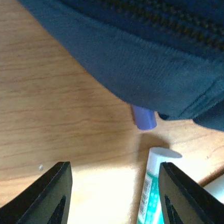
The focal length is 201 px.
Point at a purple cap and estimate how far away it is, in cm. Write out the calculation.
Location: (143, 117)
Endpoints: (133, 119), (155, 115)
Span in the image = √((155 − 133)² + (119 − 115)²) = 22 px
Physical span ≈ 1.3 cm
Depth = focal length × physical span ÷ span in the image = 201 × 1.3 ÷ 22 = 11.9 cm
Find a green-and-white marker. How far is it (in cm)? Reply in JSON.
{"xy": [151, 193], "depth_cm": 11.3}
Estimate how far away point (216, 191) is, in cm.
12.5
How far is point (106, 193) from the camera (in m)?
0.13
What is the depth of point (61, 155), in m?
0.12
